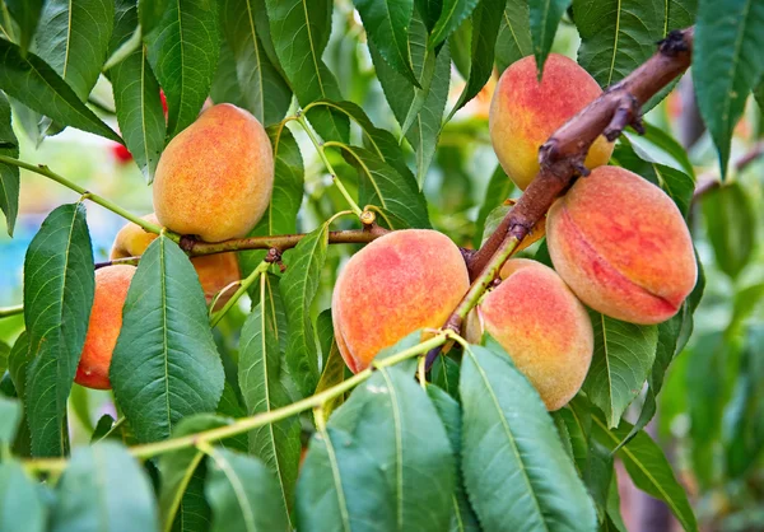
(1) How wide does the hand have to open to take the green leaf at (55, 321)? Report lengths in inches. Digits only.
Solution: 1.1
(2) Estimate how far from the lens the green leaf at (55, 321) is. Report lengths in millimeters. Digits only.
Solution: 612
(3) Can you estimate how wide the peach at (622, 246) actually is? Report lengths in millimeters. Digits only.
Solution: 72
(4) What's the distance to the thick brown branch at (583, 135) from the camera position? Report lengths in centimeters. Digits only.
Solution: 56.7
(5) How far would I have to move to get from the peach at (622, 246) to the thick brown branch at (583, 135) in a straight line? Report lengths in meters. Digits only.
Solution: 0.052
